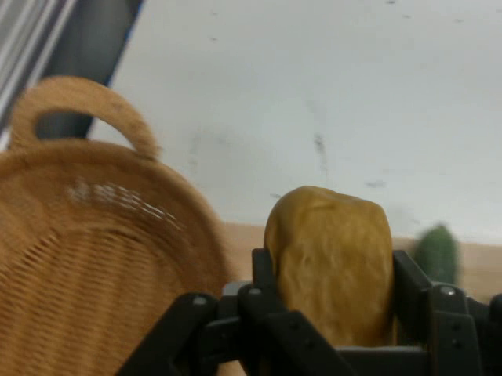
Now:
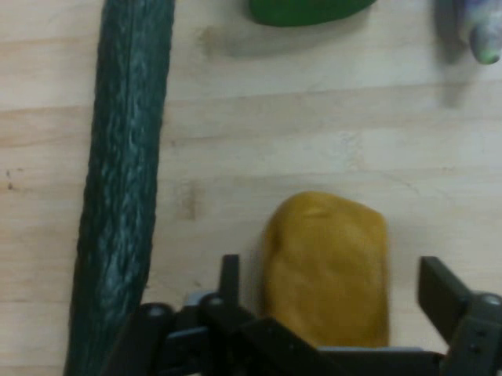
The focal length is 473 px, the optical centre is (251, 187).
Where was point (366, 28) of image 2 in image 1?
out of view
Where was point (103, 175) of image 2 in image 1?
out of view
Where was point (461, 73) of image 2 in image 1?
out of view
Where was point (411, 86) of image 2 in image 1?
out of view
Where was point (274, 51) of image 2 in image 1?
out of view
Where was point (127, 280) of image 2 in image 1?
out of view
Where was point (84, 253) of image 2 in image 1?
out of view
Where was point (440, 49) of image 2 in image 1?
out of view
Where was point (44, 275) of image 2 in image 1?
out of view
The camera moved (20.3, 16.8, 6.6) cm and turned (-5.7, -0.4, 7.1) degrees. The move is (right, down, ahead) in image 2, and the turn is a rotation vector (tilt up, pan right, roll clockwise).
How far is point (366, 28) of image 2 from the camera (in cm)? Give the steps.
Match in image 1: out of view, so can't triangulate
Estimated depth ≈ 27.2 cm
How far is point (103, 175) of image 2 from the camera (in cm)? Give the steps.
Match in image 1: out of view, so can't triangulate
Estimated depth ≈ 22.9 cm
